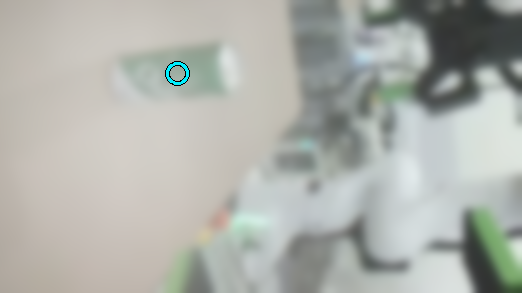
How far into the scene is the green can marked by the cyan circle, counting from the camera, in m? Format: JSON {"result_m": 0.444}
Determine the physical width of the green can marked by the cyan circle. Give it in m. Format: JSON {"result_m": 0.049}
